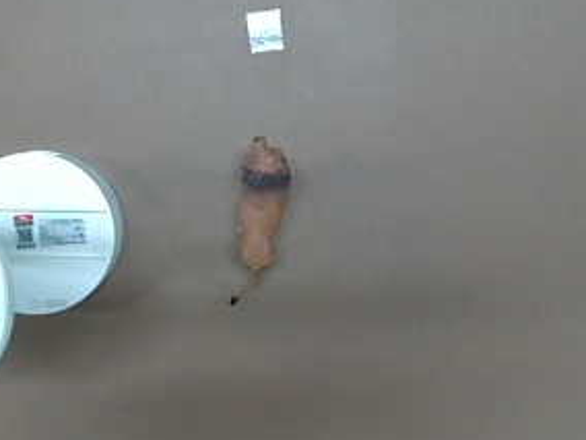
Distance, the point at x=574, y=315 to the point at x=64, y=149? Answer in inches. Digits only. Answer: 15.9
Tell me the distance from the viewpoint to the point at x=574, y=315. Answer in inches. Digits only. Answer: 24.4
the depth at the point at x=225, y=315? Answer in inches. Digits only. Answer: 23.9
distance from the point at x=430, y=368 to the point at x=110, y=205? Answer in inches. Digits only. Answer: 10.7
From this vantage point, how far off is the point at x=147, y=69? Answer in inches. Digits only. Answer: 23.0
